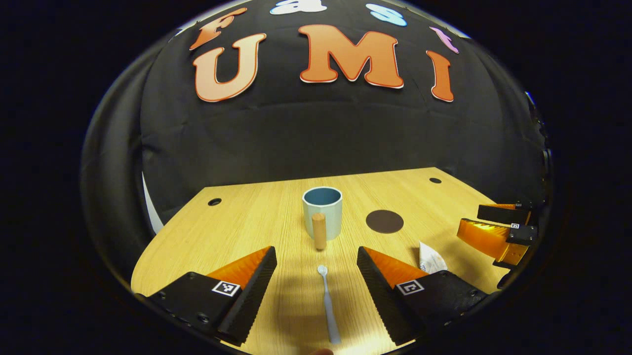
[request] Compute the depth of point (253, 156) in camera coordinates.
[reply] Approximately 58.6 cm.
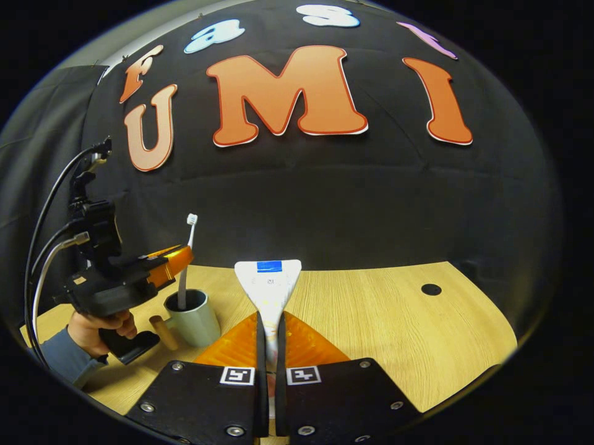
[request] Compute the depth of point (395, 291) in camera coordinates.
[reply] Approximately 37.4 cm.
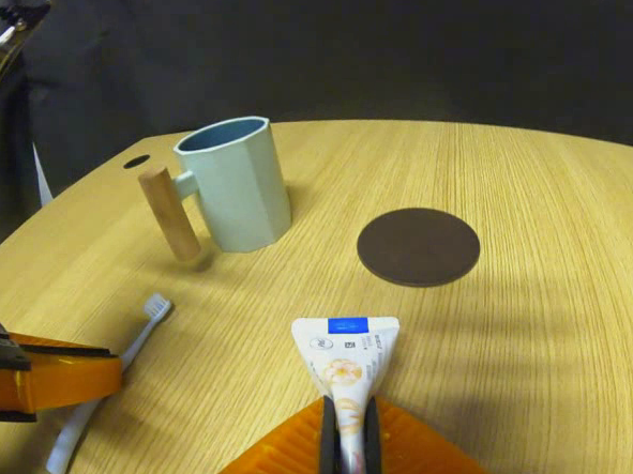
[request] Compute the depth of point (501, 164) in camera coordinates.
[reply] Approximately 32.2 cm.
